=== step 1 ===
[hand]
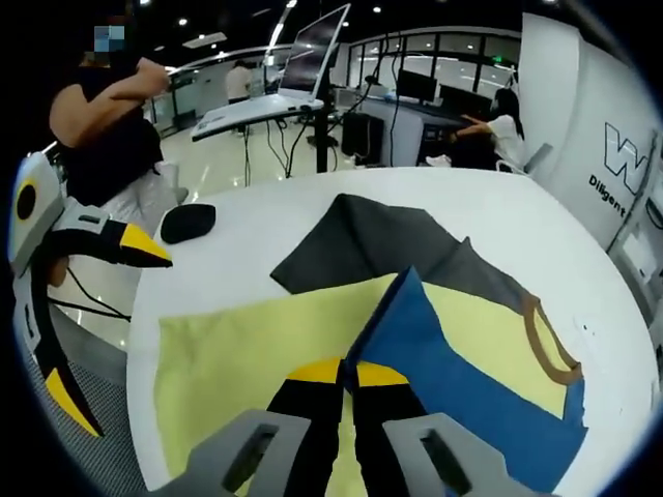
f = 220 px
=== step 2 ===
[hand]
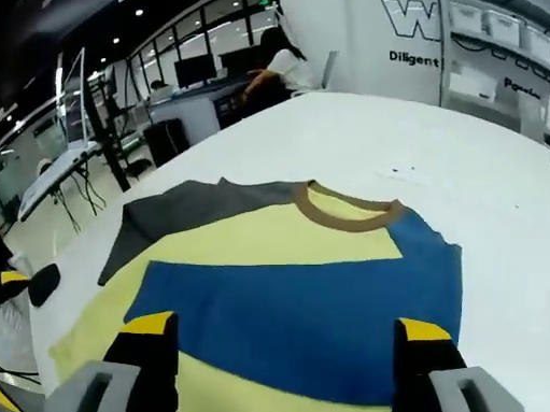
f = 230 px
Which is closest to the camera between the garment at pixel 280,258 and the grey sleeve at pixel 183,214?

the garment

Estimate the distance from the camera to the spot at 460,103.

138.3 cm

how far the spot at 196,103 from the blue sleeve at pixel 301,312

215.8 cm

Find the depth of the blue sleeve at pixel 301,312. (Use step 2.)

17.0 cm

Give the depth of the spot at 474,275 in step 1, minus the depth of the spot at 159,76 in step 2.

-408.3 cm

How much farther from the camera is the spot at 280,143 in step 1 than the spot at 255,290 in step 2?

265.2 cm

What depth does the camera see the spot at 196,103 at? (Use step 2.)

189.5 cm

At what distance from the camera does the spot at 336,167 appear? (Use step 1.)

211.2 cm

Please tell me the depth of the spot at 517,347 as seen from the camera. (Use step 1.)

16.3 cm

